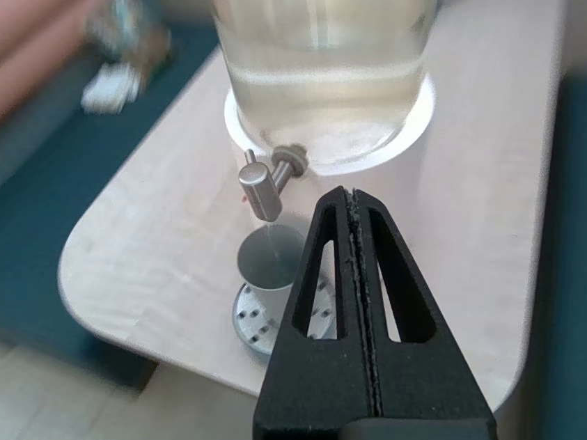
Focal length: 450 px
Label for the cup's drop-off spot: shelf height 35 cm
Please report the distance between the lens and pixel <494, 75>. -> Around 31 inches
Work out how far the cup at <269, 261> is from the camera's viewpoint. -> Around 17 inches
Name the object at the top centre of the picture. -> A clear container of liquid
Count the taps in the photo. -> One
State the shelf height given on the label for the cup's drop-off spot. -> The label gives a shelf height of 35 cm.
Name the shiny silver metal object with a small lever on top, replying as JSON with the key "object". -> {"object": "tap"}
Tell me the distance from the viewpoint to pixel <241, 439>. -> Around 45 inches
What depth would a depth sensor at the camera report for the tap at <261, 189>? -> Around 14 inches
